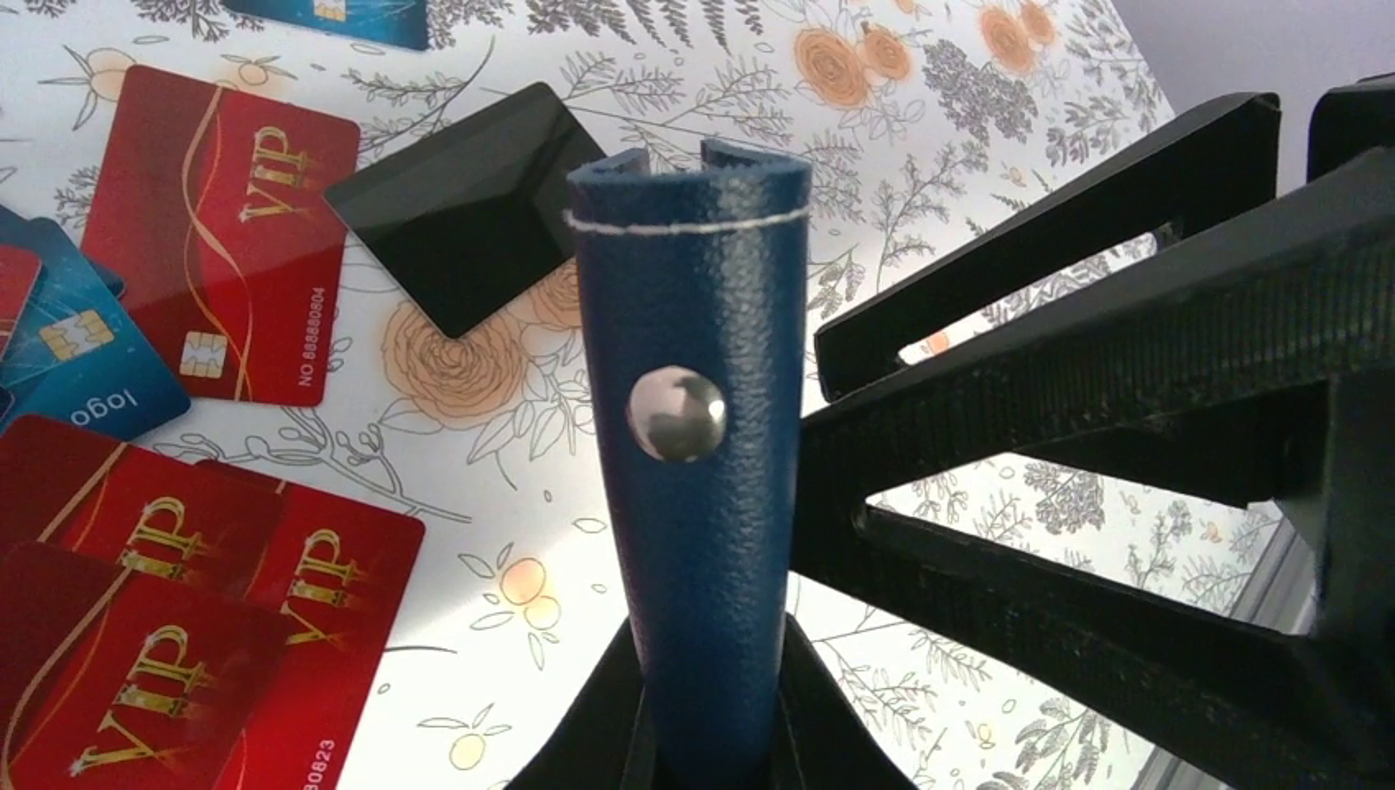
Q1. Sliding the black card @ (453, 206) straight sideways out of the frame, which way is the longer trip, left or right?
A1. right

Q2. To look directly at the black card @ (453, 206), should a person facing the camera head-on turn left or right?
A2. right

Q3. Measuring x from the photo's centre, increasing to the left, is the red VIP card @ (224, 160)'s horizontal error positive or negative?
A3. positive

